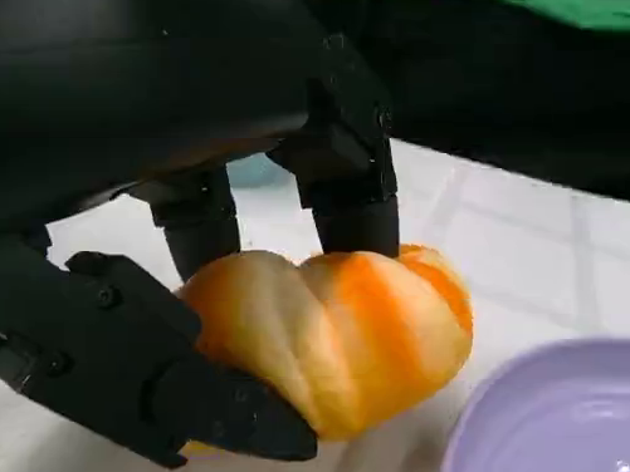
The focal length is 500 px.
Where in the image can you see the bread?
(331, 334)

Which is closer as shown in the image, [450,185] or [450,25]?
[450,185]

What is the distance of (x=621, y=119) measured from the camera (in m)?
0.550

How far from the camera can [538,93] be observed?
0.563m

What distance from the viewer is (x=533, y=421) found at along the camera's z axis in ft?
0.582

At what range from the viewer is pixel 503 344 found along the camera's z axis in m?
0.228

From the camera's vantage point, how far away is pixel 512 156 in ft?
1.965

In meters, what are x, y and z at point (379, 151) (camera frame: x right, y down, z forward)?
(0.017, -0.022, 0.131)

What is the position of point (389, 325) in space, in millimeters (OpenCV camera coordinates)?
(18, 22, 120)

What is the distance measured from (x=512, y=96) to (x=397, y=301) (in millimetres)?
526

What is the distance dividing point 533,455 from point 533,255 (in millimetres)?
156

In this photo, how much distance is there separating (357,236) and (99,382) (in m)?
0.079

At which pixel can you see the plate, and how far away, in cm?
(586,458), 17.1 cm

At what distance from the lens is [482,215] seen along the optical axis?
334mm

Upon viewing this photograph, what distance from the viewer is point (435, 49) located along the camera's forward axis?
0.568 m

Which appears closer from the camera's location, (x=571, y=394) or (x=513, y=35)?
(x=571, y=394)

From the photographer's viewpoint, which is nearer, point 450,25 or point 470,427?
point 470,427

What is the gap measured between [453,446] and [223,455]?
0.076m

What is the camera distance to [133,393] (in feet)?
0.281
